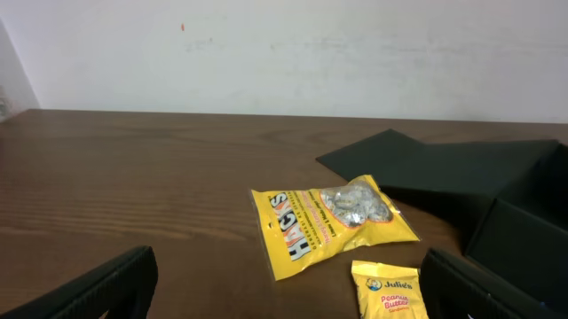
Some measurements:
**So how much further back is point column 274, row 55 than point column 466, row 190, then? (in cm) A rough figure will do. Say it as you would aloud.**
twenty-seven centimetres

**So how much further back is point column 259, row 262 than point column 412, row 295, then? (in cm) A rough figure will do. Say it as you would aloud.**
five centimetres

